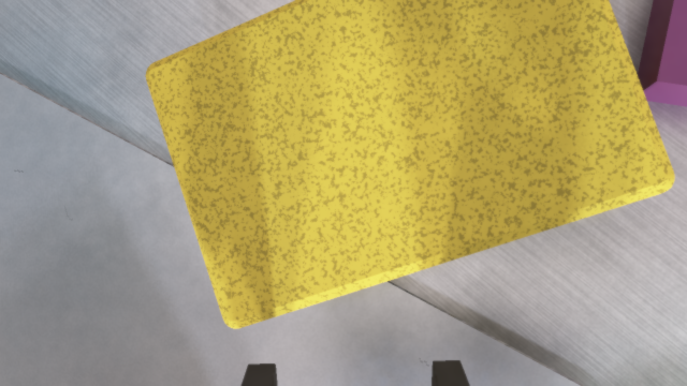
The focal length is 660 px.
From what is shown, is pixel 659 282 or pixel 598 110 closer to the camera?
pixel 598 110

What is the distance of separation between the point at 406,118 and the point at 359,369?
7.5cm

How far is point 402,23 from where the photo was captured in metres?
0.130

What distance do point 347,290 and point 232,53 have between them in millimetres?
55

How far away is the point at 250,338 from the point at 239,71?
7.8 cm

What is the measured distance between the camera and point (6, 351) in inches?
7.83

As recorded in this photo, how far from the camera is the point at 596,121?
121mm

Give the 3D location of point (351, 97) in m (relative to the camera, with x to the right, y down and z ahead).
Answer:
(0.002, -0.019, 0.132)

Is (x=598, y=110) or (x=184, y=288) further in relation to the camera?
(x=184, y=288)

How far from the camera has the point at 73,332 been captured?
193mm

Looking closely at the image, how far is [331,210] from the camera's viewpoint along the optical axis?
0.133 meters

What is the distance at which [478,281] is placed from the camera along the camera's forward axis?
168mm

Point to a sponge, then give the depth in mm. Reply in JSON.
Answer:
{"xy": [397, 138], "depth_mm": 130}

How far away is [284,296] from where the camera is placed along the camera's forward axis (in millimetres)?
136

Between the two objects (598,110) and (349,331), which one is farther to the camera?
(349,331)

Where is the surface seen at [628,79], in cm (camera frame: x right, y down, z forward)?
(5.2, -2.1, 12.0)

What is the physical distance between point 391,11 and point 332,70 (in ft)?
0.054

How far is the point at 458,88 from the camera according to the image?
5.01 inches
